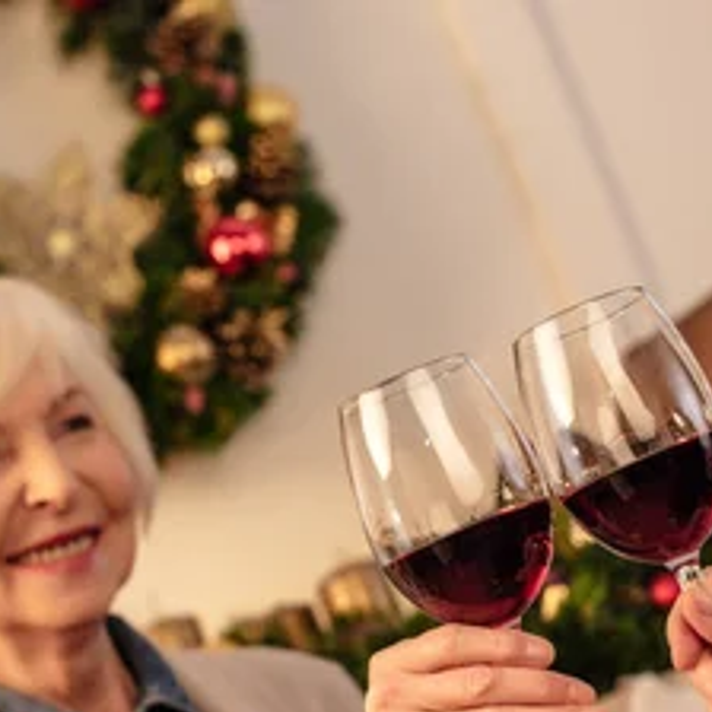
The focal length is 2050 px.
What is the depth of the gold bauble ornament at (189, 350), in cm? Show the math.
Edge pixels: (155, 354), (216, 354)
True span ~ 8.8 cm
Span in the image = 216 - 155 = 61 px
Depth = focal length * true span / span in the image = 2050 * 8.8 / 61 = 295.7 cm
